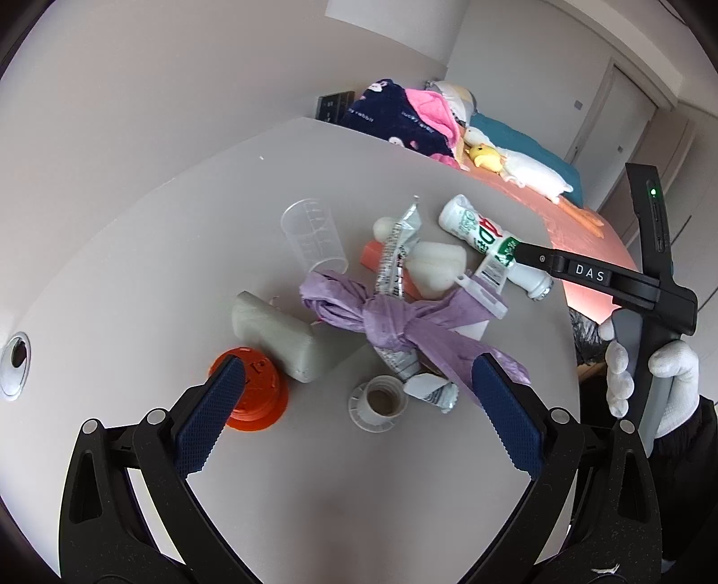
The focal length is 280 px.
> What depth does the camera see the silver wrapper at (397, 243) at?
14.0 cm.
> Please determine whether the grey table at (135, 252) is closer to the camera than pixel (406, 502).
No.
> Is the orange lid at (260, 400) or is pixel (290, 204) the farther one from the camera?
Pixel (290, 204).
> Estimate the true distance between the knotted purple bag at (395, 321) and pixel (290, 204).
19.5 cm.
